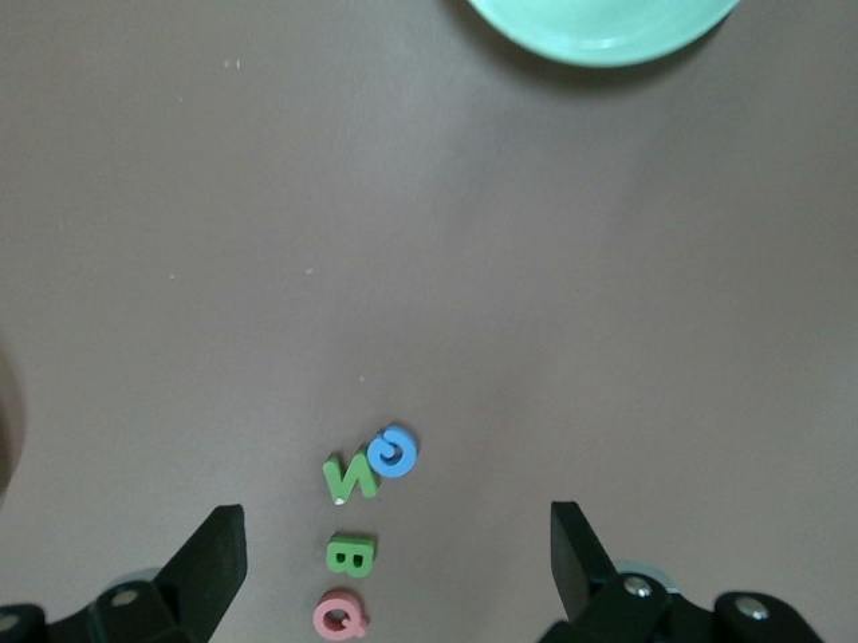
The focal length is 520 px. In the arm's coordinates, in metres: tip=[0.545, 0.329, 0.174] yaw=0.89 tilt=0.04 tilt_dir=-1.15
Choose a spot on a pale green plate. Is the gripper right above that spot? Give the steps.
Pale green plate: at (579, 32)
Where the gripper would land: (417, 374)
Error right in the image ≈ 0.099 m
Error up in the image ≈ 0.206 m
Image right, in the arm's axes = (cos(yaw), sin(yaw)) = (cos(0.89), sin(0.89)) = (0.629, 0.777)
Image up, in the arm's axes = (-sin(yaw), cos(yaw)) = (-0.777, 0.629)
Move = error right · image right + error up · image up = 0.099 · (0.629, 0.777) + 0.206 · (-0.777, 0.629) = (-0.098, 0.206) m
Goal = tip + move = (0.545, 0.329) + (-0.098, 0.206) = (0.447, 0.535) m
Distance to move = √((-0.098)² + 0.206²) = 0.228 m
Lined up (within 0.02 m)? 0.228 ≥ 0.02, so no
